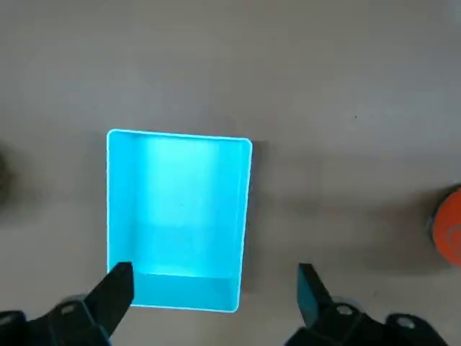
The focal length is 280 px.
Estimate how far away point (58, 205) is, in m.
0.582
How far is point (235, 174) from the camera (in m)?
0.574
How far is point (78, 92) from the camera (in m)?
0.545
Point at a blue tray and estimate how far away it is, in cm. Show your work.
Position in the image: (178, 187)
Edges: (167, 307), (180, 134)
Span in the image = √((180 - 167)² + (307 - 134)²) = 173 px
True span ≈ 33.3 cm
Depth = focal length · true span / span in the image = 280 · 33.3 / 173 = 53.9 cm
